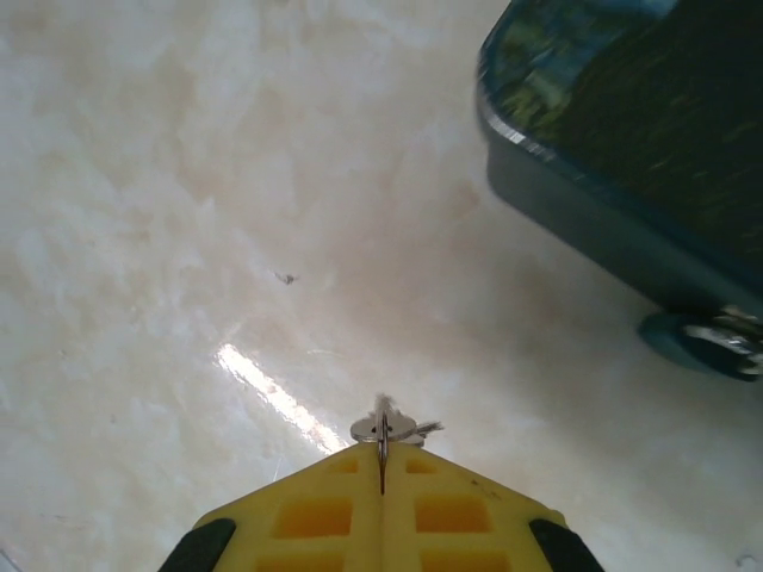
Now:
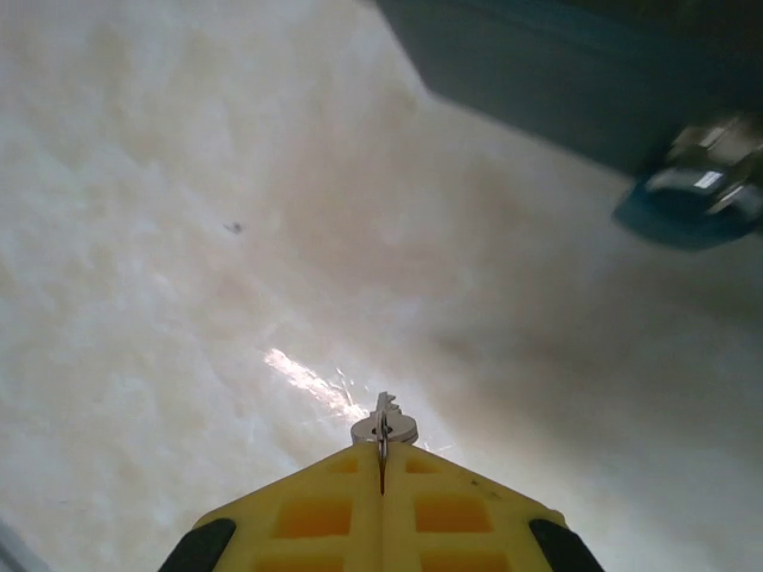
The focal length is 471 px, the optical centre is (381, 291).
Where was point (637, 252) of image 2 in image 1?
[653, 363]
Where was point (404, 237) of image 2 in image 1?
[452, 316]
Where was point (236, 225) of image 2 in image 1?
[289, 277]
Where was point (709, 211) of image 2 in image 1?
[740, 366]
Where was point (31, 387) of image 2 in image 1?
[39, 397]
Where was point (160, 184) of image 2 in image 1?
[213, 222]
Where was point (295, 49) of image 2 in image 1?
[370, 125]
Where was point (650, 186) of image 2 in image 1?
[691, 332]
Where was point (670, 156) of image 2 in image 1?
[714, 316]
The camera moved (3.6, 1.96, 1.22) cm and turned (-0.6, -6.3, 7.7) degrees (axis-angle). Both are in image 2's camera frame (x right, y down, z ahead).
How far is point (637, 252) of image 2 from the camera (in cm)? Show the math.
In image 1: (653, 363)
Lens distortion: small
Without the rotation = (653, 363) rotated by (0.6, 6.3, -7.7) degrees = (734, 320)
Shift in x = 734 - 637 = 97 px
Pixels from centre = 734 - 381 = 353 px
Depth = (focal length × move right - pixels from centre × move ahead) / shift = (471 × 3.6 - 353 × 1.22) / 97 = (1695.6 - 430.66) / 97 = 1264.94 / 97 = 13.0 cm
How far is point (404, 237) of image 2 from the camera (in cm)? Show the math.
In image 1: (452, 316)
Lens distortion: small
Without the rotation = (452, 316) rotated by (0.6, 6.3, -7.7) degrees = (508, 298)
Shift in x = 508 - 404 = 104 px
Pixels from centre = 508 - 381 = 127 px
Depth = (focal length × move right - pixels from centre × move ahead) / shift = (471 × 3.6 - 127 × 1.22) / 104 = (1695.6 - 154.94) / 104 = 1540.66 / 104 = 14.8 cm
